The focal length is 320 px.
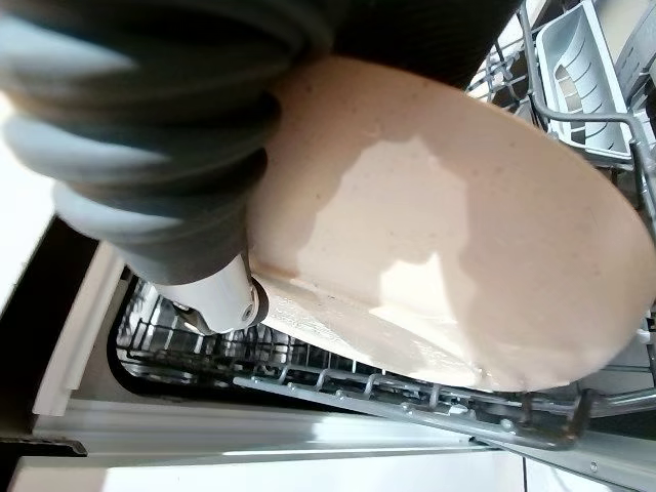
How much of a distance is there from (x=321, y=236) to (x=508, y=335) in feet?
0.25

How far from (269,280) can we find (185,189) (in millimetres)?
68

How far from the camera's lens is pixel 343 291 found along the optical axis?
12.0 centimetres

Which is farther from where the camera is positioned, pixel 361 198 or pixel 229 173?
pixel 361 198

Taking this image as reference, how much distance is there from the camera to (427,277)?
11.0 cm

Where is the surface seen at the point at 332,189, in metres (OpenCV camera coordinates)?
(0.006, -0.021, 0.096)

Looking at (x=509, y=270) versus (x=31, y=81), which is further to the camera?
(x=509, y=270)

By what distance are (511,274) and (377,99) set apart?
0.07 metres

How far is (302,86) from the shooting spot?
8.0 cm

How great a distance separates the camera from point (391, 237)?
0.10 m

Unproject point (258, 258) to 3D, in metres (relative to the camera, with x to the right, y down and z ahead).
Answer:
(-0.020, -0.001, 0.123)

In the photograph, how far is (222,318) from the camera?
4.92 inches

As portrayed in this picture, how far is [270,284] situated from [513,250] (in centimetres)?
8.7

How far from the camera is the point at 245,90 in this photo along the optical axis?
0.06m

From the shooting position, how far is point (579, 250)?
0.09 m

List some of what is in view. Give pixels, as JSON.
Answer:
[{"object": "plate", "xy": [461, 246]}]

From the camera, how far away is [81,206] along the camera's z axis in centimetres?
6.6
